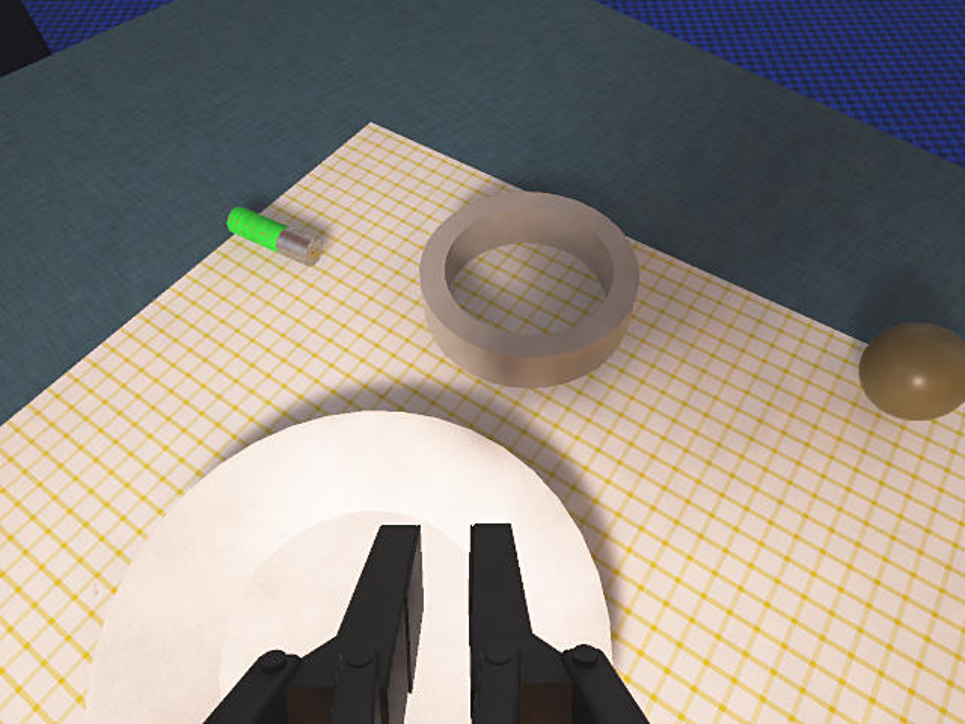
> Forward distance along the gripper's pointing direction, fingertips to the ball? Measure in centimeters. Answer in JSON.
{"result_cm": 8.8}
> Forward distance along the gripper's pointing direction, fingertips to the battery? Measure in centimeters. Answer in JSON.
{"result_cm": 17.8}
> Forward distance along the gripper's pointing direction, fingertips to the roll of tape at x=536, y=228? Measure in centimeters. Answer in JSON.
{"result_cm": 18.1}
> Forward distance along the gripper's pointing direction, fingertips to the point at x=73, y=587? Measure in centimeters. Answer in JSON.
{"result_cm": 6.6}
